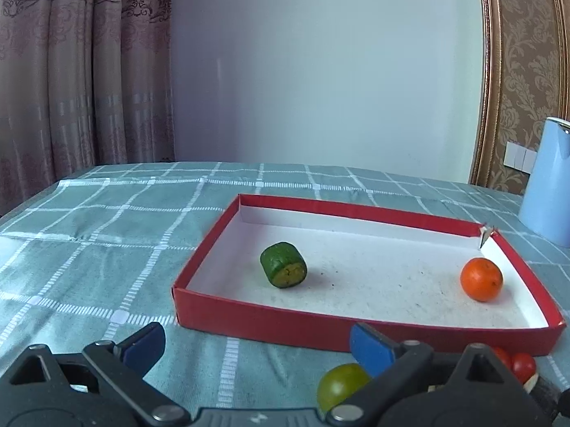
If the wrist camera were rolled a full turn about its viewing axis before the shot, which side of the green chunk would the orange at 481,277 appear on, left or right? right
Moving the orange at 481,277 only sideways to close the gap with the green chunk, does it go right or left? left
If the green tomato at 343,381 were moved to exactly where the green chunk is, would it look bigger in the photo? no
